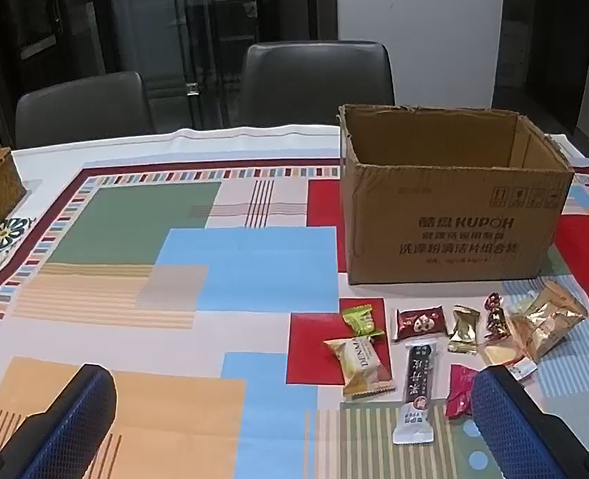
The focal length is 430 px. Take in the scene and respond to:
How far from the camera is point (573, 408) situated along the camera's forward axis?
31.6cm

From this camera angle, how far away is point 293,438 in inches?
12.91

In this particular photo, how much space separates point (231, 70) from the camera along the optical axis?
159.6 cm

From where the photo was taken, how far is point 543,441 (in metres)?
0.07

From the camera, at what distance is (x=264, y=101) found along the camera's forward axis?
1039mm

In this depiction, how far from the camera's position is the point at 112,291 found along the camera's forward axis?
18.66 inches

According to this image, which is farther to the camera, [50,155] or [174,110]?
[174,110]

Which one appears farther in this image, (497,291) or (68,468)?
(497,291)

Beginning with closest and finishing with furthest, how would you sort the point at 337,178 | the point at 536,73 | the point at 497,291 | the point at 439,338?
the point at 439,338, the point at 497,291, the point at 337,178, the point at 536,73

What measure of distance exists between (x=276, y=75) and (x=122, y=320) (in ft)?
2.55

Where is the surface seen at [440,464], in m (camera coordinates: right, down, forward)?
(0.117, 0.179, 0.297)

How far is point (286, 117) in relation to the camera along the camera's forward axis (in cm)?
104.5

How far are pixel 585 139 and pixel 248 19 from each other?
2.28 m

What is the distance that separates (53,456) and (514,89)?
3931mm

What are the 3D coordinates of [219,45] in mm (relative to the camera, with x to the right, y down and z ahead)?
(-286, -745, 1530)

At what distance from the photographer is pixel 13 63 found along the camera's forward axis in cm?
162.3

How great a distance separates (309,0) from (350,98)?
1.941 feet

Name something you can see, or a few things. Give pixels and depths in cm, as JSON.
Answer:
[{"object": "green packet", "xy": [362, 320], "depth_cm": 41.3}, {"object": "open cardboard box", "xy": [446, 218], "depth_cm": 40.1}, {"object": "crumpled gold bag", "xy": [549, 322], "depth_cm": 35.7}, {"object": "dark red packet", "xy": [418, 324], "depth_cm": 39.7}, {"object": "magenta packet", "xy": [459, 392], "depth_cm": 33.5}, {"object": "black stick packet", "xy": [416, 385], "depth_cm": 34.3}]
